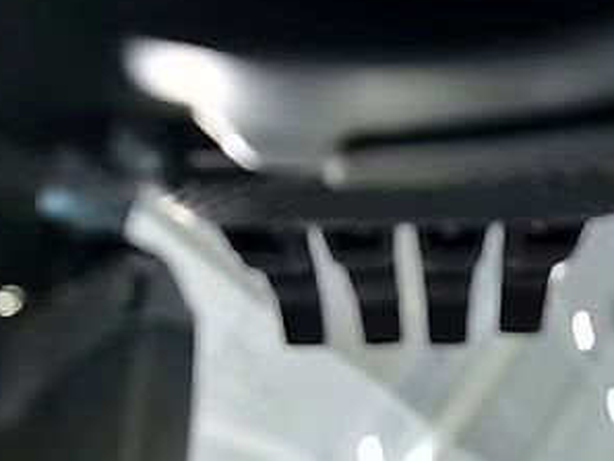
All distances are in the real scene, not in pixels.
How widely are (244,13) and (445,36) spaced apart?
0.050 feet

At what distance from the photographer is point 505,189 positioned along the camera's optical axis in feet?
0.235

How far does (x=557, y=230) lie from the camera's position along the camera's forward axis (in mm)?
103

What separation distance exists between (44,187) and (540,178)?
5.2cm

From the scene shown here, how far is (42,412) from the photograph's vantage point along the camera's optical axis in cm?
6.5

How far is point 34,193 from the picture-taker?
0.069 m

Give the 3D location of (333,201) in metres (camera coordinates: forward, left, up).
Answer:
(0.075, -0.003, 0.003)

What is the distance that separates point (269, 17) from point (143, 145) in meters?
0.019

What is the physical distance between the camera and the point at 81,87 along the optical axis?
6.0 centimetres

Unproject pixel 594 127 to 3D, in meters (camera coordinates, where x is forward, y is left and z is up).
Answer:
(0.054, -0.025, 0.009)

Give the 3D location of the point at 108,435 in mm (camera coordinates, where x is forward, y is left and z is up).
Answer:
(71, 21, -23)

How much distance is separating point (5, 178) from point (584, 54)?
0.055 metres

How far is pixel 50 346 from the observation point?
0.066 meters

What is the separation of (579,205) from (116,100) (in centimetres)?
5.1

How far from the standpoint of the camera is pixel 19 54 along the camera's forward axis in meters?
0.059

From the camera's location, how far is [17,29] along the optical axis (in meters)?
0.058

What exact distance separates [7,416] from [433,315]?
3.62 inches

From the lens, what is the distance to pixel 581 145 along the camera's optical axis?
5.7 centimetres
